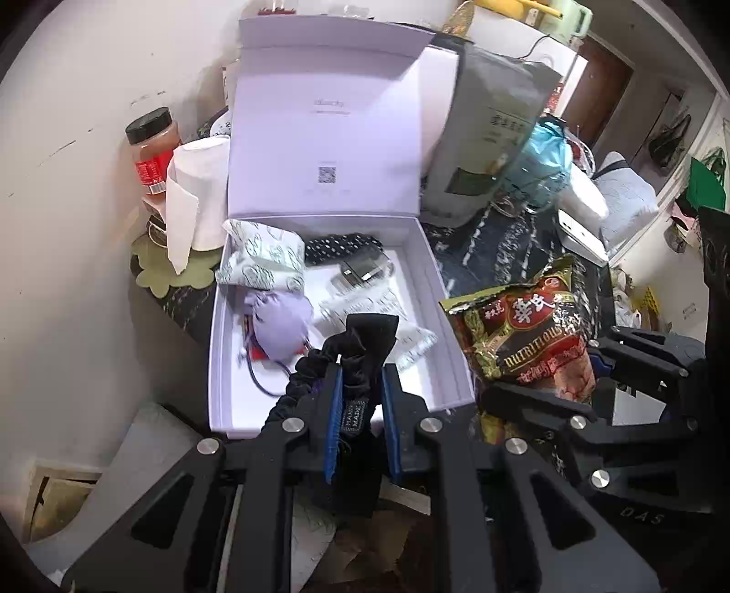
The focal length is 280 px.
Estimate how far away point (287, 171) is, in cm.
31.6
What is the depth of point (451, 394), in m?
0.292
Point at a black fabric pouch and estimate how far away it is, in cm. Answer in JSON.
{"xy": [365, 347], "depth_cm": 12.3}
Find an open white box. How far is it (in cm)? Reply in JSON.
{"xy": [429, 292], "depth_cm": 34.3}
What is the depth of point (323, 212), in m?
0.342
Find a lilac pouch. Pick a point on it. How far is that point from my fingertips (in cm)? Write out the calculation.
Where the fingertips would meet: at (361, 368), depth ≈ 13.1 cm
Lilac pouch: at (281, 326), depth ≈ 27.4 cm
Ahead = object depth - fingertip depth = 27.4 - 13.1 = 14.3 cm
Right of the fingertips ≈ -8.1 cm
Down from the fingertips ≈ -0.3 cm
Straight-line distance = √(ahead² + right² + down²) = √(14.3² + (-8.1)² + (-0.3)²) = 16.4 cm
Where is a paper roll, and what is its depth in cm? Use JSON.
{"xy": [196, 196], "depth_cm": 28.3}
